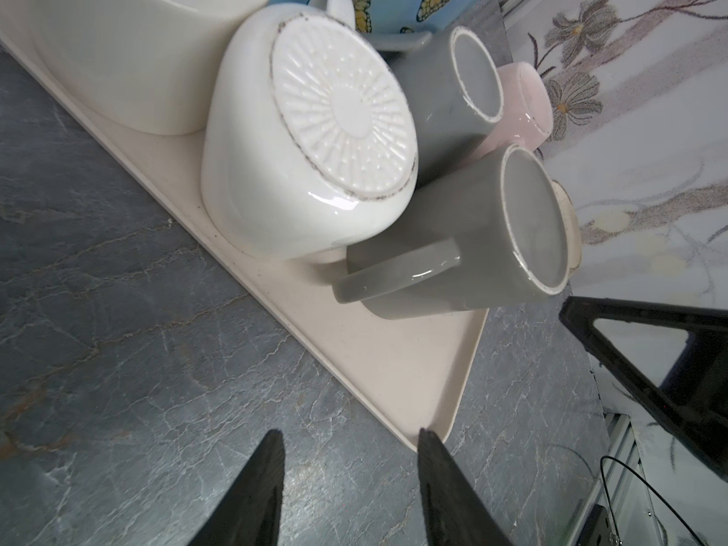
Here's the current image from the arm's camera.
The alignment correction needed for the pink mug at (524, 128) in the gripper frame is 12 cm right and 8 cm up.
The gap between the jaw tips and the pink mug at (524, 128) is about 21 cm.
